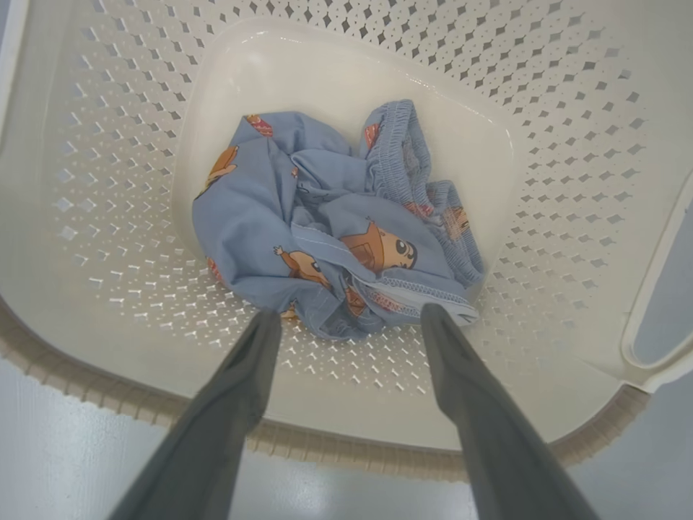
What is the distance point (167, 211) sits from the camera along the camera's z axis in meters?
0.218

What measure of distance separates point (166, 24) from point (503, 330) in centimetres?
24.6

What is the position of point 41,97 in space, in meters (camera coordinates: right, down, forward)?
(-0.115, -0.061, 0.130)

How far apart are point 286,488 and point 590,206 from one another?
27.8cm

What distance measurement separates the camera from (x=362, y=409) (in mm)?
149

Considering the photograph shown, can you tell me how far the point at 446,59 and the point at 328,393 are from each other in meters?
0.199

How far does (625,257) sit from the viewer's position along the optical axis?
0.508 feet

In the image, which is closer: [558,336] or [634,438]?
[558,336]

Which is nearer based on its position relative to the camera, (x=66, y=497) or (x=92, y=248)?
(x=92, y=248)

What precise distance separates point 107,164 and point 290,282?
0.106 meters

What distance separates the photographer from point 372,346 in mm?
201

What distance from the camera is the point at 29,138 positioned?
13.0 cm

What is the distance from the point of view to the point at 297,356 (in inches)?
7.13

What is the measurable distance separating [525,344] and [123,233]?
221 millimetres

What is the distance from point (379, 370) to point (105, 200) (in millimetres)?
158

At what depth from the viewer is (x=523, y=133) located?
223 millimetres

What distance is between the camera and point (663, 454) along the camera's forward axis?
0.918 feet

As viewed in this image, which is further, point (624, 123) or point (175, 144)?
point (175, 144)

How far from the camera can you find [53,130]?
0.139 m

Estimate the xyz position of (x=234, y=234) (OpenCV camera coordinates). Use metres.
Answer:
(-0.062, -0.014, 0.197)

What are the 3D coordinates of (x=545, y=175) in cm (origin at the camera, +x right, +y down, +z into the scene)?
(12.3, -5.2, 21.1)
